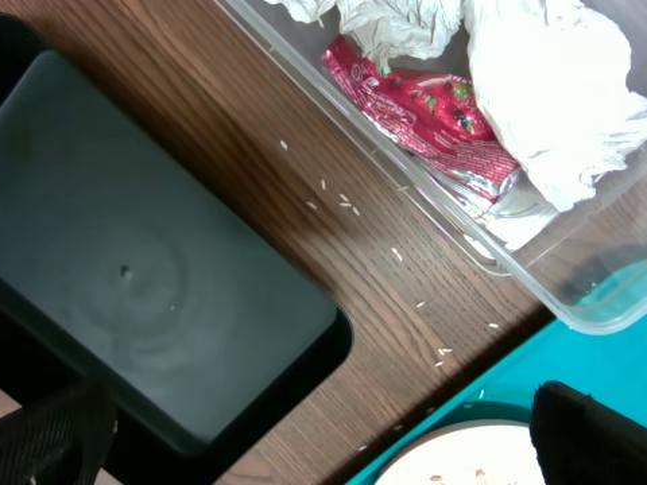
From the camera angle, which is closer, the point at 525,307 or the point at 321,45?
the point at 321,45

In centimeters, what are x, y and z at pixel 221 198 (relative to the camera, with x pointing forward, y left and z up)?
(28.2, 6.5, 2.8)

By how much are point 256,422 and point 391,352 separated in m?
0.11

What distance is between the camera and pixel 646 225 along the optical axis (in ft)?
0.89

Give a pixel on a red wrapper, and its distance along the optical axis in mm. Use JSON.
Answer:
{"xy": [417, 109], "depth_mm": 235}

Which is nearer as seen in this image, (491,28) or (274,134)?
(491,28)

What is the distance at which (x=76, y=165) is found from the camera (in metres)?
0.28

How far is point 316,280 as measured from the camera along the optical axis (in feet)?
0.96

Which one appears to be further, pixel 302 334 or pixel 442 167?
pixel 302 334

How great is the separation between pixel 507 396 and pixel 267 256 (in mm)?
190

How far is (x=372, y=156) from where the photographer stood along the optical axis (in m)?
0.27

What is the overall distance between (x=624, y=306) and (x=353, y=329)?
6.27 inches

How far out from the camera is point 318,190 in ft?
0.91

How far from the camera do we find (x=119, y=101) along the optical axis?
0.893ft

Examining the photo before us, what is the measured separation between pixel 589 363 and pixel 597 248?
0.258 feet

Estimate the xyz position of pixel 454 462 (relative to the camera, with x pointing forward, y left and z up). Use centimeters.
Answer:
(30.4, -9.2, -15.4)

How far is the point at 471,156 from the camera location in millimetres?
240

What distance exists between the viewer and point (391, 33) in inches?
9.17
